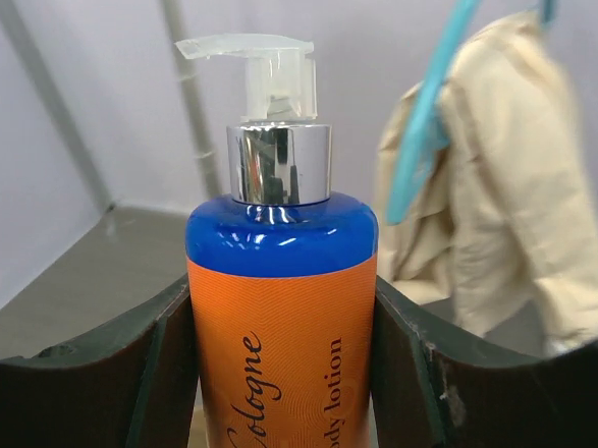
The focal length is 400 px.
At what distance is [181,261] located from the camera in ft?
2.48

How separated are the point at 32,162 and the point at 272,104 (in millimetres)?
879

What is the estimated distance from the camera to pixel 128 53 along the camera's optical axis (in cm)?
70.1

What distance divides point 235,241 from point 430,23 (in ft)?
1.74

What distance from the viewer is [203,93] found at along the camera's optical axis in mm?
698

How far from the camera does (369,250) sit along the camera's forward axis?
0.342 feet

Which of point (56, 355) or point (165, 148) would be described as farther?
point (165, 148)

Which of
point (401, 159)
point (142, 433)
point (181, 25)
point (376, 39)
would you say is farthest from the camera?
point (376, 39)

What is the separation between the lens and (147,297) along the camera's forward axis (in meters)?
0.69

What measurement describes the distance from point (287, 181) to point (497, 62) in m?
0.27

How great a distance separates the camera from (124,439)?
7.4 centimetres

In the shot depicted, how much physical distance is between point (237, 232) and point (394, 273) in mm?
305

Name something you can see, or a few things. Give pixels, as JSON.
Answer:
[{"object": "orange band", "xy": [280, 319]}, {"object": "blue hanger", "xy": [429, 106]}]

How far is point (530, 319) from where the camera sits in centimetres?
56.3

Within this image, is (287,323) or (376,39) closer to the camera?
(287,323)

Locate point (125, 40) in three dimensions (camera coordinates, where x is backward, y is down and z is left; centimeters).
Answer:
(-68.8, -32.0, 30.1)

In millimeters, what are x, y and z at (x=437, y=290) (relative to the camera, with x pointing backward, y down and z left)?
(-368, 61, -127)

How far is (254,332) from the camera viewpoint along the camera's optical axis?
97mm
